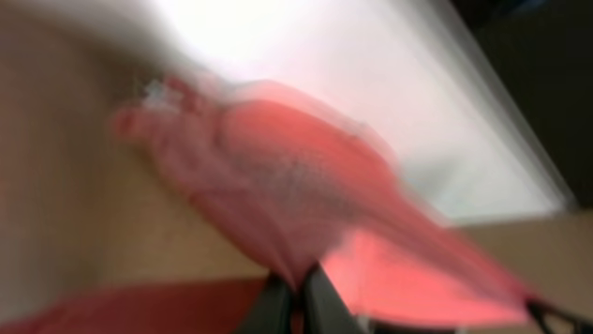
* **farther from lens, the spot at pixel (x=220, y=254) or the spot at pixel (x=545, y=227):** the spot at pixel (x=545, y=227)
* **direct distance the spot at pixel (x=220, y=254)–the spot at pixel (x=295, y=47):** 378 millimeters
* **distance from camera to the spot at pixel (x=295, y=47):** 472 millimeters
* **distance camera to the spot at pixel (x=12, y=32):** 429 millimeters
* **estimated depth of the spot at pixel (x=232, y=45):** 477 millimeters
